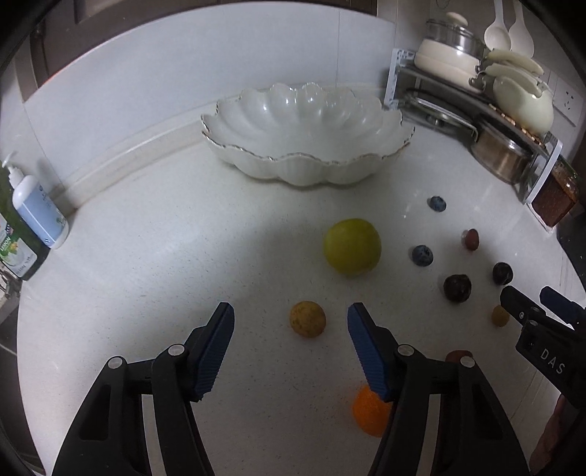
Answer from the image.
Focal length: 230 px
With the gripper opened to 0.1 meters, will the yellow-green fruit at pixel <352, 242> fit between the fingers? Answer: yes
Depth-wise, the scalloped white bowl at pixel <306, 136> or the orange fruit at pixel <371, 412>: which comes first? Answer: orange fruit
